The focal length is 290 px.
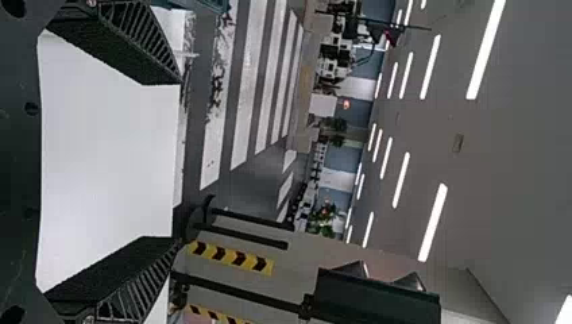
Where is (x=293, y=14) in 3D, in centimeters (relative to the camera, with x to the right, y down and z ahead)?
(12.2, -246.6, 490.0)

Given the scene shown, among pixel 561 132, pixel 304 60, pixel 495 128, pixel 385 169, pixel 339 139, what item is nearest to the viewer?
pixel 561 132

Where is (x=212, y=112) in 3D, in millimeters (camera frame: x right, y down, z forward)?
(-659, -429, 2618)

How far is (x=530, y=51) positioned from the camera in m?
2.69

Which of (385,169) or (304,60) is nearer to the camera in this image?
(304,60)

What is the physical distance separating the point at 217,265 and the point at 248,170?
173.7cm

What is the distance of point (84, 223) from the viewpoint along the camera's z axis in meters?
0.47

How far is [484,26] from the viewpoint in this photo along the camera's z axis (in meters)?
3.78

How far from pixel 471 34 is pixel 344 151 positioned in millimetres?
9789

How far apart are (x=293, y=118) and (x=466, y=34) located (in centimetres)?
366.2

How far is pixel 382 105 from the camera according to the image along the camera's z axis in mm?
11562

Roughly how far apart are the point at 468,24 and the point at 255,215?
4512mm

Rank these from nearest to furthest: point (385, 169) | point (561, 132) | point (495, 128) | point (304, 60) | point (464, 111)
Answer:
1. point (561, 132)
2. point (495, 128)
3. point (464, 111)
4. point (304, 60)
5. point (385, 169)

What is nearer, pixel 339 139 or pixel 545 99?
pixel 545 99

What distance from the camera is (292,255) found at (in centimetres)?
279.9

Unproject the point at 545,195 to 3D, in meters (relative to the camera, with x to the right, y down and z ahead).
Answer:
(1.929, 0.256, 2.154)

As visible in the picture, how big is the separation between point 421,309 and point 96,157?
1808 mm

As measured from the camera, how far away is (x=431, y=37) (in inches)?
247.26

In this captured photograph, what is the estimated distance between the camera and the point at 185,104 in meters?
2.13

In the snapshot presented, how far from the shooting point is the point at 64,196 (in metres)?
0.42

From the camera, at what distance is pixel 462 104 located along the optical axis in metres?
3.99

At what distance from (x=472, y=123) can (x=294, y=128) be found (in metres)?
4.02
